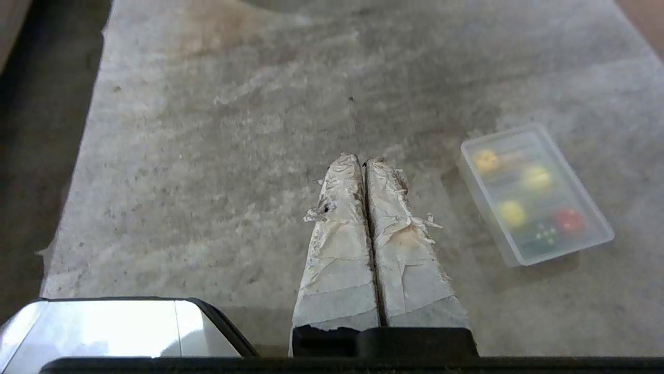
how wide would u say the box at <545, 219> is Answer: 0.19m or so.
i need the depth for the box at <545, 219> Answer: About 0.63m from the camera.
